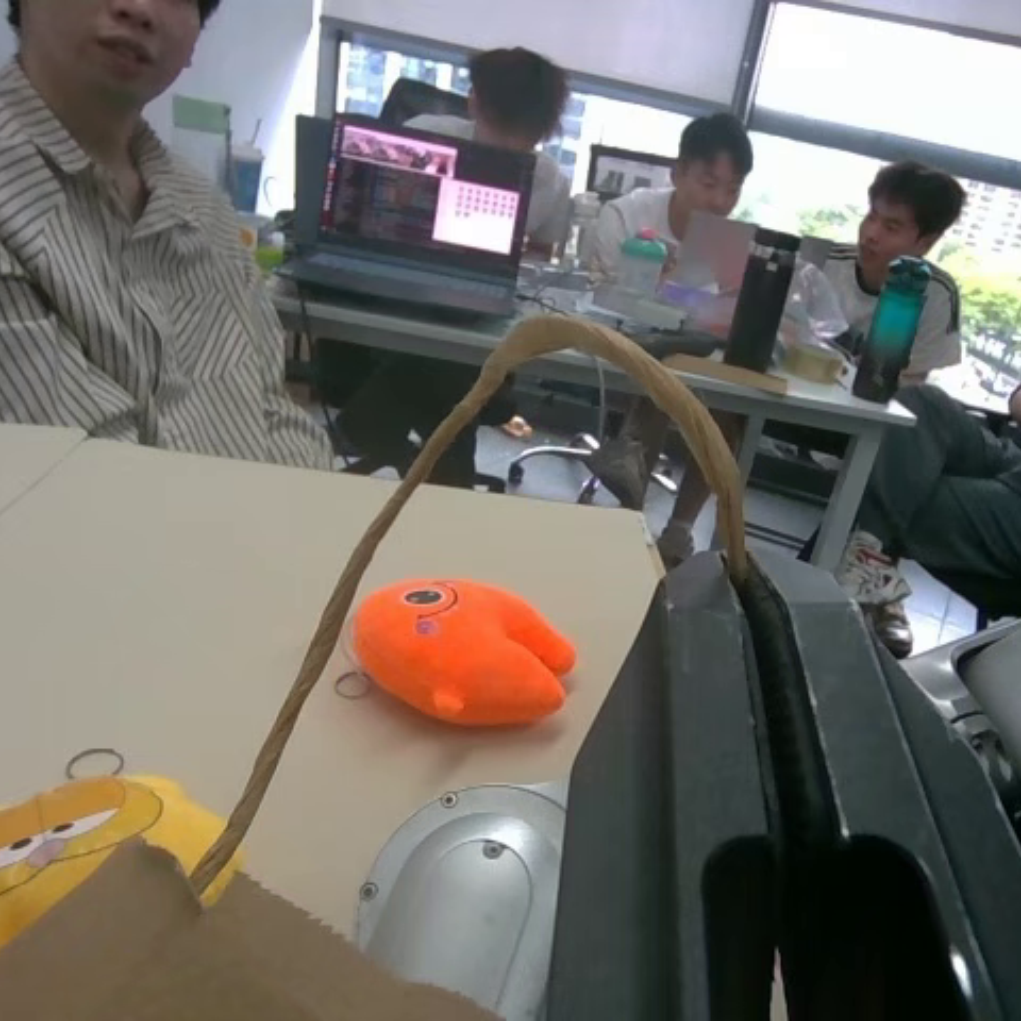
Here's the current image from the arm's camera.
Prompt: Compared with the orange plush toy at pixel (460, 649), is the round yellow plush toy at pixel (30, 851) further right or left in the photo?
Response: left

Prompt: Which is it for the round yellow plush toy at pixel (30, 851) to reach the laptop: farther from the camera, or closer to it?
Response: farther

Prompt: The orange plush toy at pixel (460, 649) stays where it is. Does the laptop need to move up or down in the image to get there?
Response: down

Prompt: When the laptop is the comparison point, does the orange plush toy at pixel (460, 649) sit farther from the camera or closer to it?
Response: closer

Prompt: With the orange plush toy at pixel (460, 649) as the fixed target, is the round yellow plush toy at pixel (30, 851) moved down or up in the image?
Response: up

